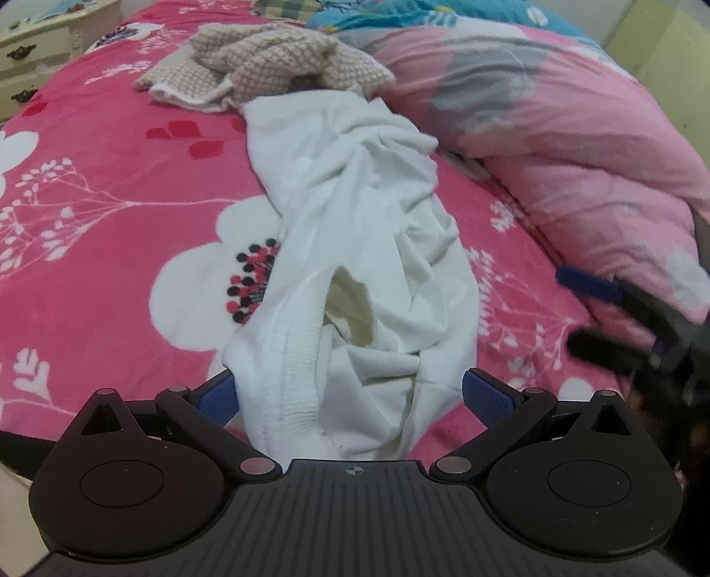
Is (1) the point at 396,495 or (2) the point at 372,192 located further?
(2) the point at 372,192

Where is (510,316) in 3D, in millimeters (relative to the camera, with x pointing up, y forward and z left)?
(-30, 352, -174)

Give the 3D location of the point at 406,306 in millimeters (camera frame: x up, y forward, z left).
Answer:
(-12, 263, -39)

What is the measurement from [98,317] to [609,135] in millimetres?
629

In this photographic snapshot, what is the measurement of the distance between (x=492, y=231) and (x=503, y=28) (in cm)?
38.3

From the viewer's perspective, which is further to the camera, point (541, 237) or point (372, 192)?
point (541, 237)

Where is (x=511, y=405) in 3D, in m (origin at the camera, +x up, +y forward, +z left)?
(-0.038, 0.096, -0.050)

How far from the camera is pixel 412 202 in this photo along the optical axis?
342 millimetres

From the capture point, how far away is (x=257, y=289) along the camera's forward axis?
10.64 inches

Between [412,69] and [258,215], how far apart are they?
383 mm

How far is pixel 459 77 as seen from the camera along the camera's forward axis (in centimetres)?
42.0

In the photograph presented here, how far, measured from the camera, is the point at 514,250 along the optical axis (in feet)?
1.406

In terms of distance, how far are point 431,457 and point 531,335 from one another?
0.201 metres

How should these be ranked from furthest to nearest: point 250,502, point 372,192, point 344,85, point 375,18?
point 375,18 > point 344,85 > point 372,192 > point 250,502

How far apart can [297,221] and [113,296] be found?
6.66 inches

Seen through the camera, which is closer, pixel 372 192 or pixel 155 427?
pixel 155 427

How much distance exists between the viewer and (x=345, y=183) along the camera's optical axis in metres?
0.299

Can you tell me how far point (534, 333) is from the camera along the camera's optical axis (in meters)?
0.352

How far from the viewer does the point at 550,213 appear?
0.424m

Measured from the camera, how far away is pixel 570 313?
401mm

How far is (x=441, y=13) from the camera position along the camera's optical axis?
0.454 metres

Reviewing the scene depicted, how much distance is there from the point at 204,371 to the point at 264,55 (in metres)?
0.401

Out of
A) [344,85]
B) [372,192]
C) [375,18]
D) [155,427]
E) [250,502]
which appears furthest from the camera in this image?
[375,18]
